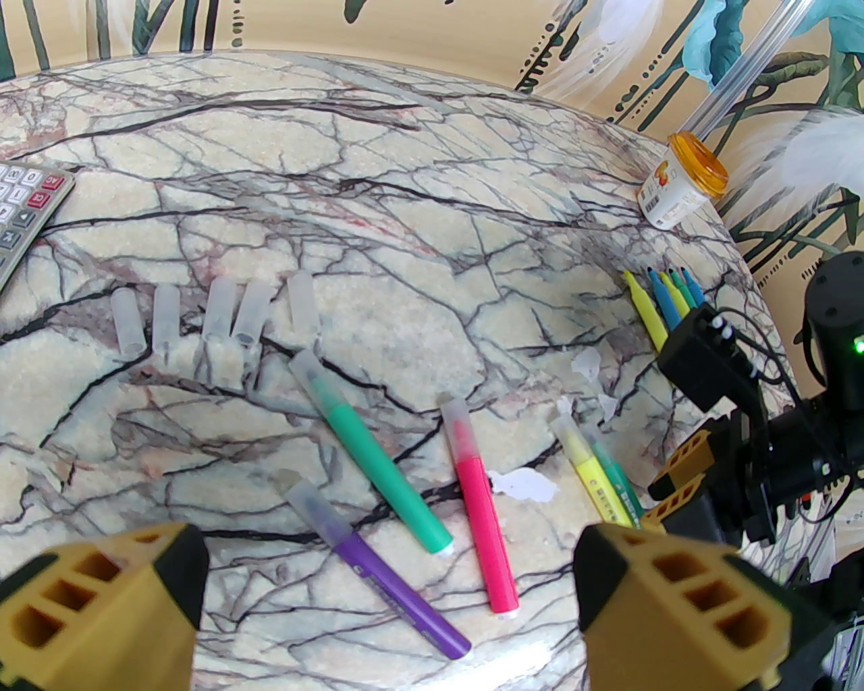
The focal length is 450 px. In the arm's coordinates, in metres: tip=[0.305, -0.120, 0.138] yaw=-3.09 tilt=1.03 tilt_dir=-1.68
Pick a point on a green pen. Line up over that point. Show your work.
Green pen: pixel (310, 372)
Where the gripper would land: (299, 554)
Error right in the picture: about 0.001 m
Error up in the picture: about 0.094 m
Picture right, in the arm's axes = (cos(yaw), sin(yaw)) = (cos(-3.09), sin(-3.09)) = (-0.999, -0.052)
Picture up, in the arm's axes = (-sin(yaw), cos(yaw)) = (0.052, -0.999)
Move = error right * picture right + error up * picture up = 0.001 * (-0.999, -0.052) + 0.094 * (0.052, -0.999) = (0.004, -0.094) m
Target = tip + move = (0.305, -0.120) + (0.004, -0.094) = (0.309, -0.214) m
Distance to move = sqrt(0.004^2 + (-0.094)^2) = 0.094 m
Lined up before the move (within 0.02 m)? 0.094 >= 0.02, so no
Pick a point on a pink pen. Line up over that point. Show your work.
Pink pen: pixel (496, 569)
Where the gripper would land: (299, 554)
Error right in the picture: about 0.104 m
Error up in the picture: about -0.011 m
Picture right, in the arm's axes = (cos(yaw), sin(yaw)) = (cos(-3.09), sin(-3.09)) = (-0.999, -0.052)
Picture up, in the arm's axes = (-sin(yaw), cos(yaw)) = (0.052, -0.999)
Move = error right * picture right + error up * picture up = 0.104 * (-0.999, -0.052) + (-0.011) * (0.052, -0.999) = (-0.104, 0.006) m
Target = tip + move = (0.305, -0.120) + (-0.104, 0.006) = (0.201, -0.114) m
Distance to move = sqrt((-0.104)^2 + 0.006^2) = 0.104 m
Lined up before the move (within 0.02 m)? 0.104 >= 0.02, so no
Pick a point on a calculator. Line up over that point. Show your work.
Calculator: pixel (31, 190)
Where the gripper would land: (299, 554)
Error right in the picture: about -0.215 m
Error up in the picture: about 0.190 m
Picture right, in the arm's axes = (cos(yaw), sin(yaw)) = (cos(-3.09), sin(-3.09)) = (-0.999, -0.052)
Picture up, in the arm's axes = (-sin(yaw), cos(yaw)) = (0.052, -0.999)
Move = error right * picture right + error up * picture up = -0.215 * (-0.999, -0.052) + 0.190 * (0.052, -0.999) = (0.225, -0.179) m
Target = tip + move = (0.305, -0.120) + (0.225, -0.179) = (0.530, -0.299) m
Distance to move = sqrt(0.225^2 + (-0.179)^2) = 0.288 m
Lined up before the move (within 0.02 m)? 0.288 >= 0.02, so no
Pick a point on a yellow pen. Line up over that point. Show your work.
Yellow pen: pixel (640, 296)
Where the gripper would land: (299, 554)
Error right in the picture: about 0.287 m
Error up in the picture: about 0.201 m
Picture right, in the arm's axes = (cos(yaw), sin(yaw)) = (cos(-3.09), sin(-3.09)) = (-0.999, -0.052)
Picture up, in the arm's axes = (-sin(yaw), cos(yaw)) = (0.052, -0.999)
Move = error right * picture right + error up * picture up = 0.287 * (-0.999, -0.052) + 0.201 * (0.052, -0.999) = (-0.276, -0.216) m
Target = tip + move = (0.305, -0.120) + (-0.276, -0.216) = (0.029, -0.336) m
Distance to move = sqrt((-0.276)^2 + (-0.216)^2) = 0.350 m
Lined up before the move (within 0.02 m)? 0.350 >= 0.02, so no
